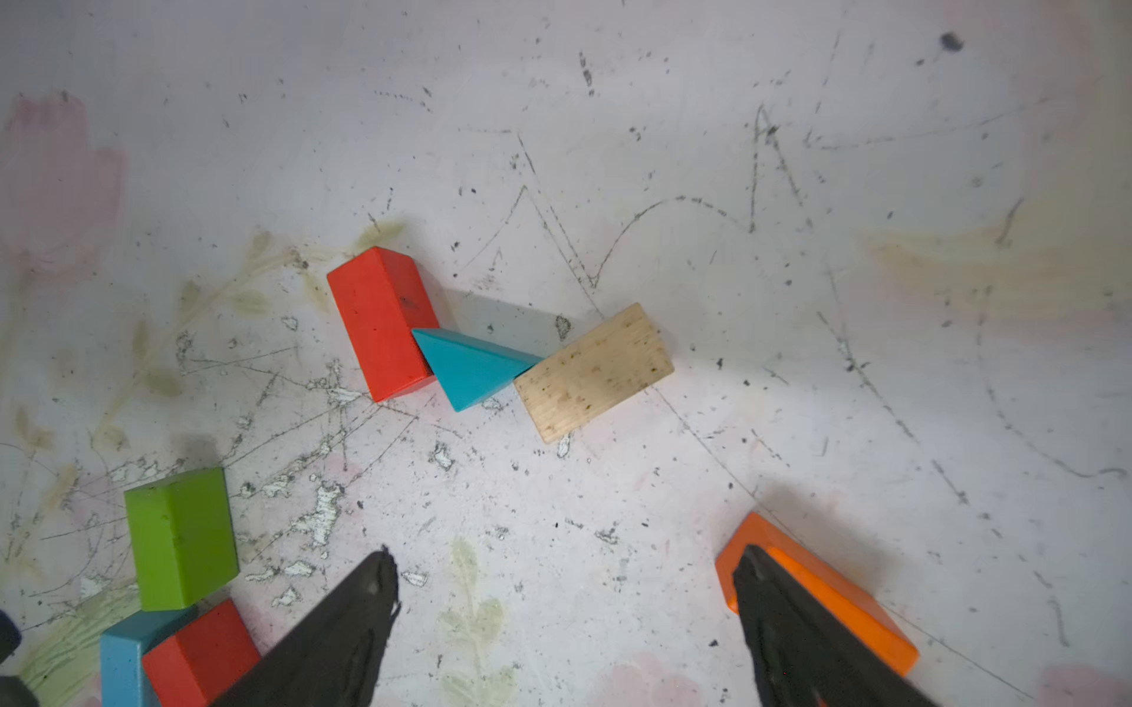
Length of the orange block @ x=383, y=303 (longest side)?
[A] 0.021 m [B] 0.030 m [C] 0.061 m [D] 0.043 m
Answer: [C] 0.061 m
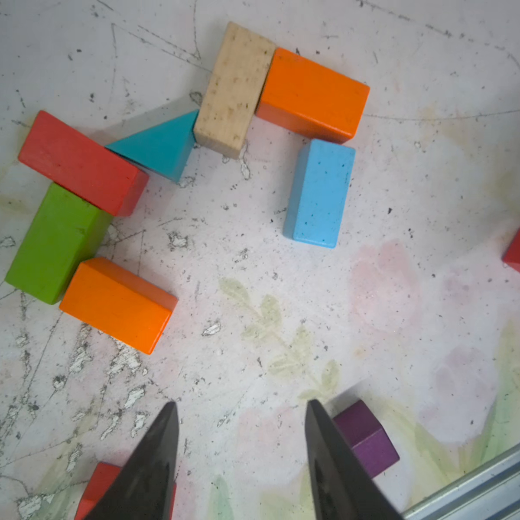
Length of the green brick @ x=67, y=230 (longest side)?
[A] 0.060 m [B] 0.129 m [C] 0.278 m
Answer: [A] 0.060 m
